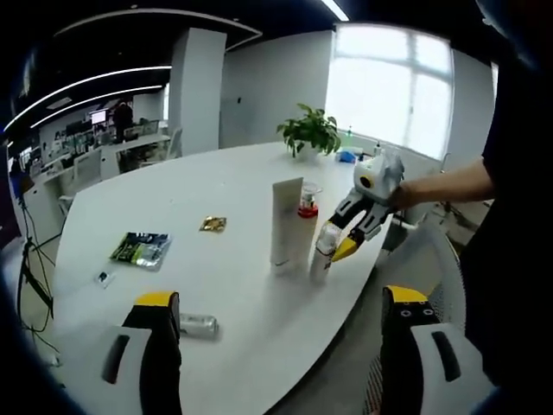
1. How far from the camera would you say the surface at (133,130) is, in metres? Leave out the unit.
2.503
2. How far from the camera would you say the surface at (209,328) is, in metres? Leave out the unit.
0.202
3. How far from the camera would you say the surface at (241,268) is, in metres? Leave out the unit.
0.347
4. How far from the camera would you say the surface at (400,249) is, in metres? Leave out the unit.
0.317
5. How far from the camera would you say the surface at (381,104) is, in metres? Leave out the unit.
1.839
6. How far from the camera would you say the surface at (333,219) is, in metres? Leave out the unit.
0.320
